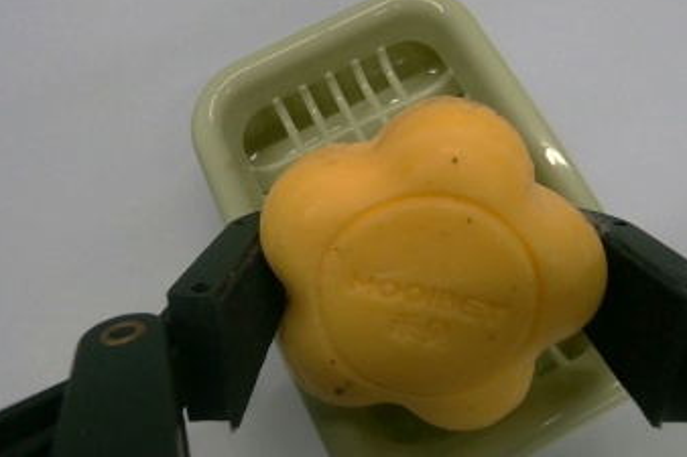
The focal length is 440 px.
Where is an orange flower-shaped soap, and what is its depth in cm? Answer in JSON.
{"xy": [433, 275], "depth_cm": 6.8}
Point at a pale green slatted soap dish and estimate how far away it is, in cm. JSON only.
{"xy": [354, 82], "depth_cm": 13.7}
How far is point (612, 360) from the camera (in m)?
0.082
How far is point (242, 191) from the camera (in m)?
0.117
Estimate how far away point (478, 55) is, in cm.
12.1
